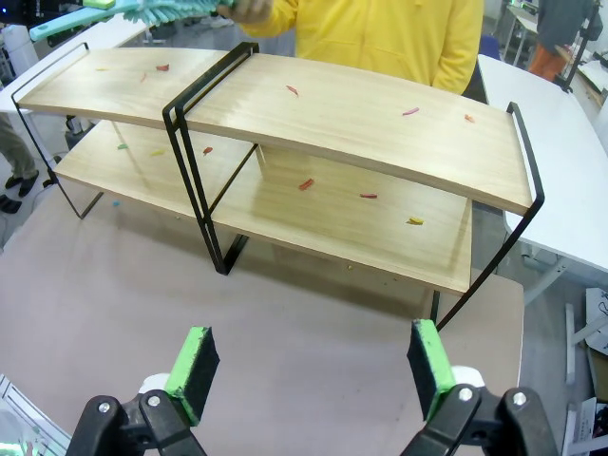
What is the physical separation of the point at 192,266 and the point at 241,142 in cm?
25.5

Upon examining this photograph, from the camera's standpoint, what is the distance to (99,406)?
7.9cm

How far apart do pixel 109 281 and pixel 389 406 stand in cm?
57.3

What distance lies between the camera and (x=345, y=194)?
21.45 inches

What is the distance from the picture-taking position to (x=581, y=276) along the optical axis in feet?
4.407

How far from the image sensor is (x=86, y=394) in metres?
0.479

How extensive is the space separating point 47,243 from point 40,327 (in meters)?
0.220

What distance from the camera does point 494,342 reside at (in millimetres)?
554

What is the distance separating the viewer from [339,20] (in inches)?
20.85

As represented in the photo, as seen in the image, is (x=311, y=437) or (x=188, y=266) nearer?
(x=311, y=437)

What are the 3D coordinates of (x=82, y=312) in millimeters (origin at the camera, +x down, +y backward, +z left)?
(154, -572, 442)

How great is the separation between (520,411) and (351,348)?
506 millimetres

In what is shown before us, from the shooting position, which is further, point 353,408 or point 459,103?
point 353,408

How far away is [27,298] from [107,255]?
0.760 feet

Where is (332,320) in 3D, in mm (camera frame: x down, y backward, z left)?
(150, -586, -48)

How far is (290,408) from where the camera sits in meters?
0.494

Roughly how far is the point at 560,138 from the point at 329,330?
108.6 cm

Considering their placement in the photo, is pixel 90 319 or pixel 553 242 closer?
pixel 90 319

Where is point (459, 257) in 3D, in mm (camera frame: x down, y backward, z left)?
(34, -474, -229)

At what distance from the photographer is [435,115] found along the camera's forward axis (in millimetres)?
385

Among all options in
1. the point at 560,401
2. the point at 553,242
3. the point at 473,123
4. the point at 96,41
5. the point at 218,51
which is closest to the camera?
the point at 473,123

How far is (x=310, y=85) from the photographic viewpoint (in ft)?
1.349

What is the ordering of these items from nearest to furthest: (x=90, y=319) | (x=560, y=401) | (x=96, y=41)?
(x=90, y=319)
(x=560, y=401)
(x=96, y=41)
